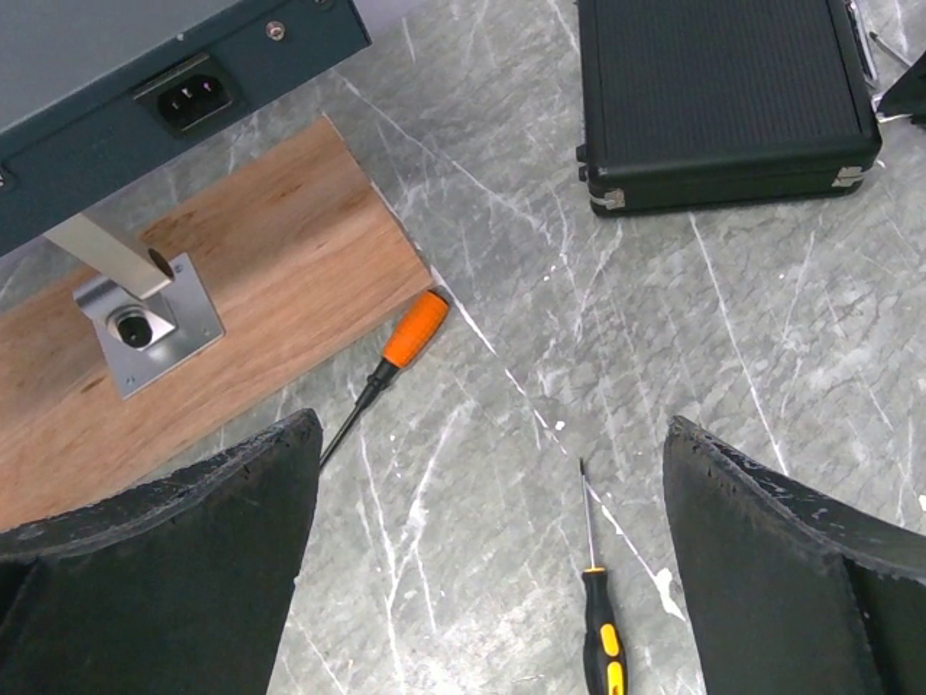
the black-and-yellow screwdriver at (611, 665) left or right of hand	right
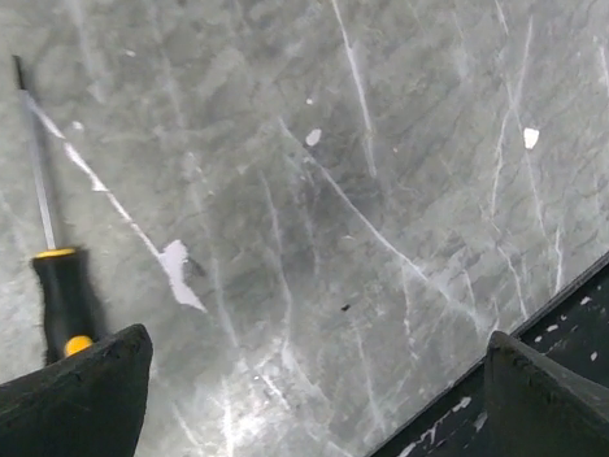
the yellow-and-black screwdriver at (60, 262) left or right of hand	left
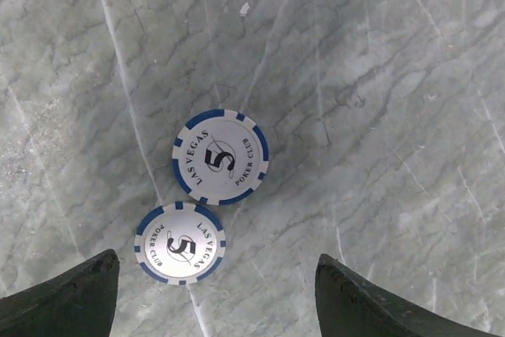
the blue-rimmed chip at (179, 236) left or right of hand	left
